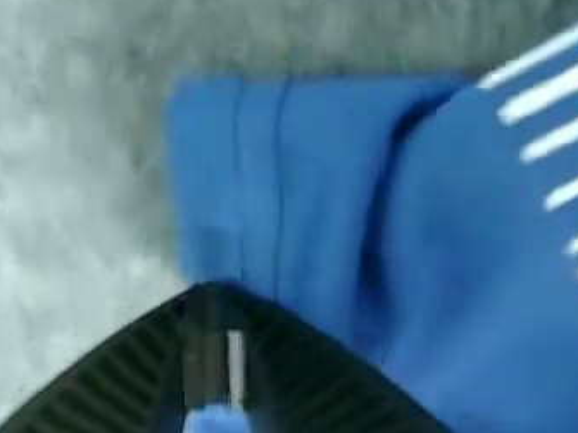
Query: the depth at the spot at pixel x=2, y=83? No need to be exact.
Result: 11 centimeters
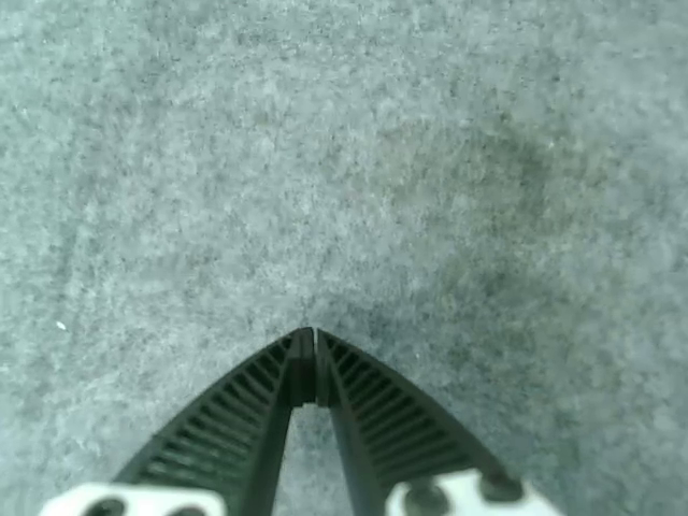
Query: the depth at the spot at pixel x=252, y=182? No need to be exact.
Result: 16 centimeters
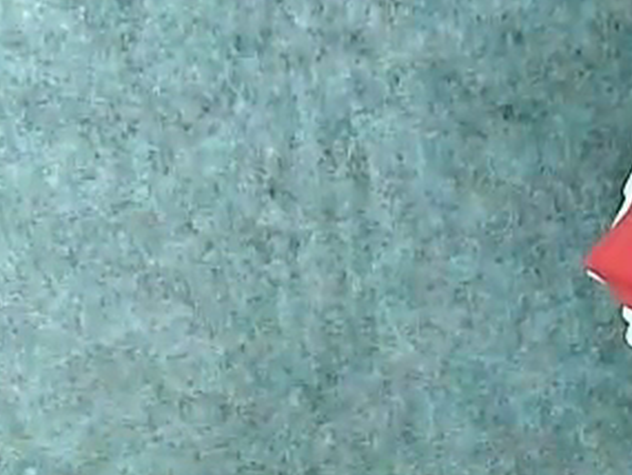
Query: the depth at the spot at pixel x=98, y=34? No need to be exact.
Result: 23 centimeters
